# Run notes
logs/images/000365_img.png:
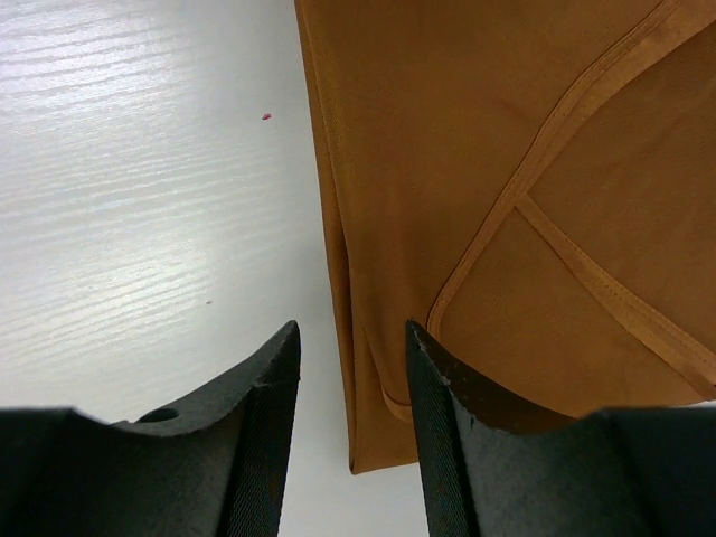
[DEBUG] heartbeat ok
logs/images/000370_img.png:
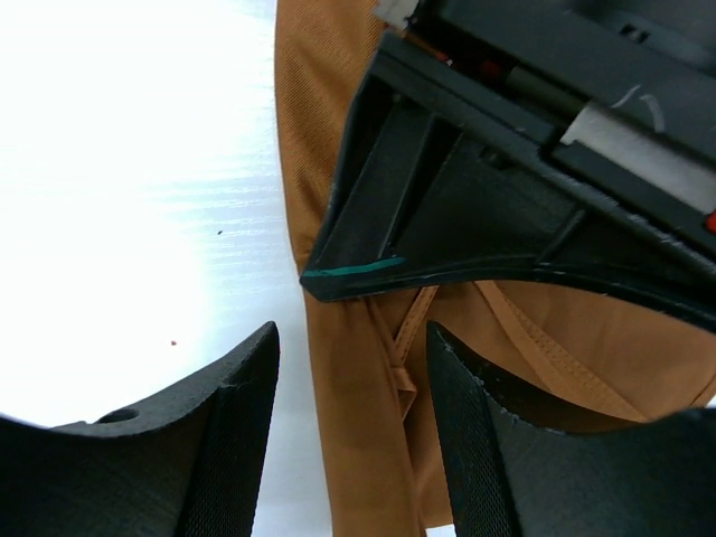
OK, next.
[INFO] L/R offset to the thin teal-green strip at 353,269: 0.1 cm to the right
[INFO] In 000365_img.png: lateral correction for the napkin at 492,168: Right
